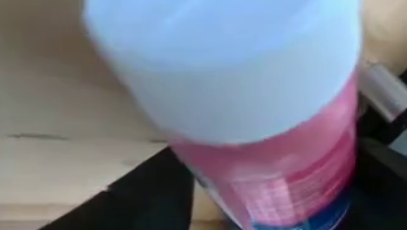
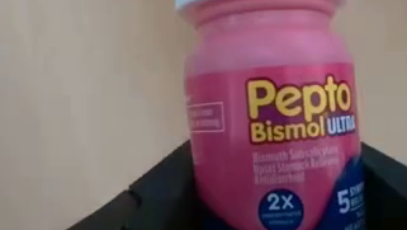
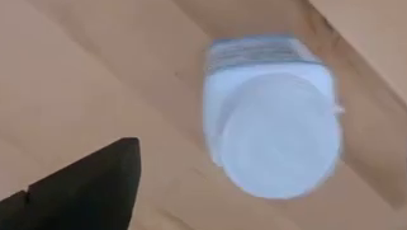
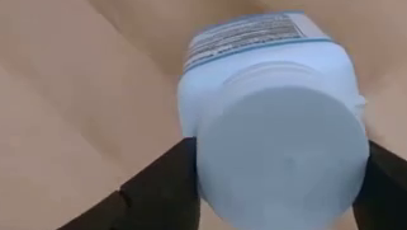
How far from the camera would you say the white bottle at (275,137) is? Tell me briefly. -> Looks like 3.4 inches.
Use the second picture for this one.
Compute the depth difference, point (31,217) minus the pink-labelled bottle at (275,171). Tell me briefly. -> Around 3.5 inches, I think.
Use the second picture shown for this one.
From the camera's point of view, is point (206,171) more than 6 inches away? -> no
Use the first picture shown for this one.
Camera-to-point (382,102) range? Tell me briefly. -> About 5.0 inches from the camera.
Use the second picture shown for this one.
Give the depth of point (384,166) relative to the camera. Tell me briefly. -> Estimated at 3.3 inches.
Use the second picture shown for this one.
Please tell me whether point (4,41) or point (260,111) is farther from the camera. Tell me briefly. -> It would be point (4,41).
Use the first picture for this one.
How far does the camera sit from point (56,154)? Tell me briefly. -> 3.9 inches from the camera.
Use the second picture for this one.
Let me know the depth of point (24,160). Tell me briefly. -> Somewhere near 6.6 inches.
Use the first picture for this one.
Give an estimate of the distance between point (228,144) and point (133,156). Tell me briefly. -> I'd say 1.9 inches.
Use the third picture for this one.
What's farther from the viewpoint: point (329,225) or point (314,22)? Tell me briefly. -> That's point (329,225).
